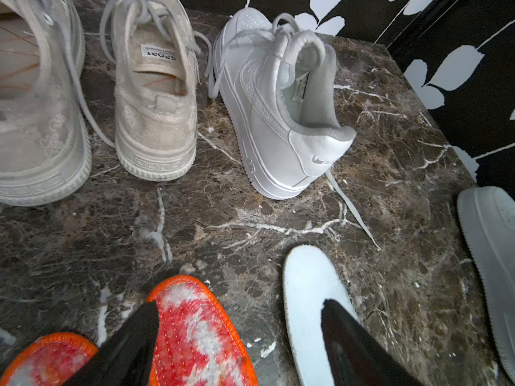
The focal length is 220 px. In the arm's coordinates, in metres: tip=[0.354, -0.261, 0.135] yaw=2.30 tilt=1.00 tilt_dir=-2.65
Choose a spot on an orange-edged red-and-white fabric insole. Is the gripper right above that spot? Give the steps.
Orange-edged red-and-white fabric insole: pixel (197, 334)
Going straight down, the gripper lands at: (192, 309)
Gap right in the image ≈ 0.006 m
Gap up in the image ≈ -0.017 m
Image right, in the arm's axes = (cos(yaw), sin(yaw)) = (cos(2.30), sin(2.30)) = (-0.666, 0.746)
Image up, in the arm's axes = (-sin(yaw), cos(yaw)) = (-0.746, -0.666)
Move = gap right × image right + gap up × image up = 0.006 × (-0.666, 0.746) + (-0.017) × (-0.746, -0.666) = (0.009, 0.016) m
Goal = tip + move = (0.354, -0.261) + (0.009, 0.016) = (0.363, -0.245) m
Distance to move = √(0.009² + 0.016²) = 0.018 m
Lined up (within 0.02 m)? 0.018 < 0.02, so yes
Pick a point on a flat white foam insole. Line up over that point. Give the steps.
Flat white foam insole: pixel (304, 293)
Going straight down, the gripper lands at: (192, 309)
Gap right in the image ≈ 0.112 m
Gap up in the image ≈ 0.013 m
Image right, in the arm's axes = (cos(yaw), sin(yaw)) = (cos(2.30), sin(2.30)) = (-0.666, 0.746)
Image up, in the arm's axes = (-sin(yaw), cos(yaw)) = (-0.746, -0.666)
Move = gap right × image right + gap up × image up = 0.112 × (-0.666, 0.746) + 0.013 × (-0.746, -0.666) = (-0.084, 0.075) m
Goal = tip + move = (0.354, -0.261) + (-0.084, 0.075) = (0.270, -0.186) m
Distance to move = √((-0.084)² + 0.075²) = 0.113 m
Lined up before moving (within 0.02 m)? 0.113 ≥ 0.02, so no
